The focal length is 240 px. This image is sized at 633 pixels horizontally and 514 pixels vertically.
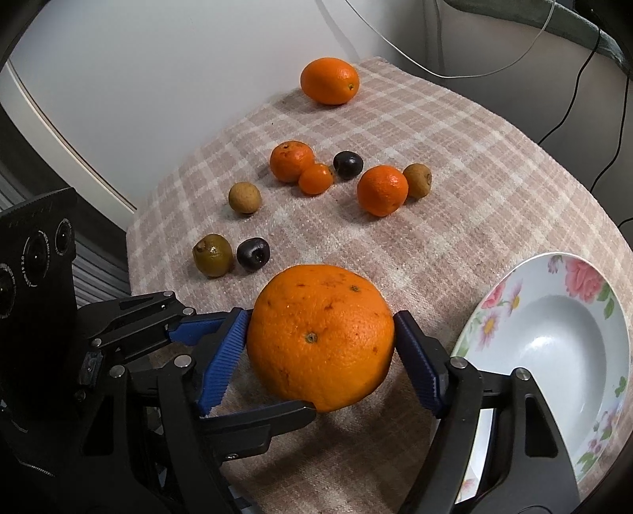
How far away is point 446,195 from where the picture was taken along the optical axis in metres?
0.173

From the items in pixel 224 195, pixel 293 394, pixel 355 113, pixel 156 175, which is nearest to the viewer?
pixel 293 394

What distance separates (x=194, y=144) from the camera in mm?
298

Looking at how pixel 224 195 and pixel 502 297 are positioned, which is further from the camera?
pixel 224 195

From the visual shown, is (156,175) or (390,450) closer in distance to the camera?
(390,450)

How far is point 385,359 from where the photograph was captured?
96mm

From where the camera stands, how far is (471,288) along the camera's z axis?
0.449ft

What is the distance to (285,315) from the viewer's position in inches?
3.89

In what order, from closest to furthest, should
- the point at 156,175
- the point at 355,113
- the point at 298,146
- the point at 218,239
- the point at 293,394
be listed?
the point at 293,394
the point at 218,239
the point at 298,146
the point at 355,113
the point at 156,175

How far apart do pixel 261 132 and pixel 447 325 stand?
27.6 centimetres

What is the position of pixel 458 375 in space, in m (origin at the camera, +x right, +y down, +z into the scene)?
(0.048, 0.043, 0.065)

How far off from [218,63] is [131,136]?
0.496 ft

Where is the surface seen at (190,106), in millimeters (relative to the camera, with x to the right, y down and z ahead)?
(-171, -193, 252)

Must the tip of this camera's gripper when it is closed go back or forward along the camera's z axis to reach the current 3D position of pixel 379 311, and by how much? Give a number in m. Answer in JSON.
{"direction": "back", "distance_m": 0.026}

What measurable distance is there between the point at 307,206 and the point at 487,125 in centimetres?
22.3

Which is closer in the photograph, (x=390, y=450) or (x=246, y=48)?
(x=390, y=450)

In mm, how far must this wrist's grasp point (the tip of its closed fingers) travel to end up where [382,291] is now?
45

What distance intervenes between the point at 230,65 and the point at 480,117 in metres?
0.319

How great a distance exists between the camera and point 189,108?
254 mm

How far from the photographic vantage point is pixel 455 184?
176mm

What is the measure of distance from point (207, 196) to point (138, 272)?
0.116 metres

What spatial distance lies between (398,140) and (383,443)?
24.7 cm

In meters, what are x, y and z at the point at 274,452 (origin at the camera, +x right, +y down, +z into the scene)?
(-0.027, 0.127, 0.112)

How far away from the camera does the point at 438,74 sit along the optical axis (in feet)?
1.195

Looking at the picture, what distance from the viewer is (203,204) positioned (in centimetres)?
22.8

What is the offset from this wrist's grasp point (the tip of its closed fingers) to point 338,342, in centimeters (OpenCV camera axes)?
(0.7, 0.0, -3.8)

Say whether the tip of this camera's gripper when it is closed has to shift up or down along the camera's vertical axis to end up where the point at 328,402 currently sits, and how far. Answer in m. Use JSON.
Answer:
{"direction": "down", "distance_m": 0.027}
